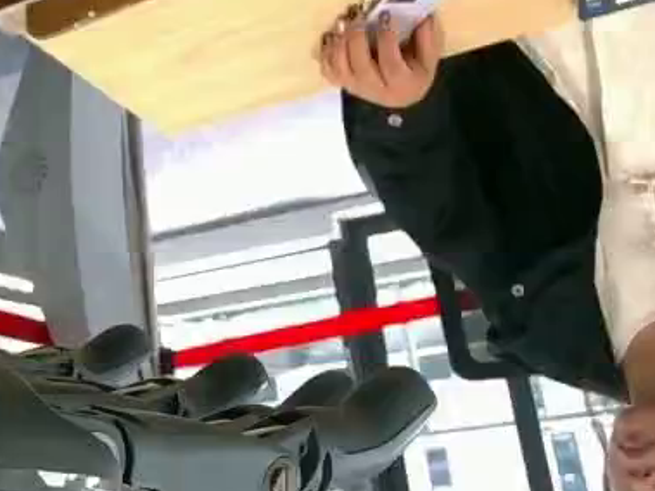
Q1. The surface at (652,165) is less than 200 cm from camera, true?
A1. yes

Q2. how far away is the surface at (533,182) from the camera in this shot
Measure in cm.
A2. 95.6 cm

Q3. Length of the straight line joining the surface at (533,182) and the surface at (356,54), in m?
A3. 0.413 m

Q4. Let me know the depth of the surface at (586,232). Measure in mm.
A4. 951 mm

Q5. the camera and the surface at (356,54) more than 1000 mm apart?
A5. no

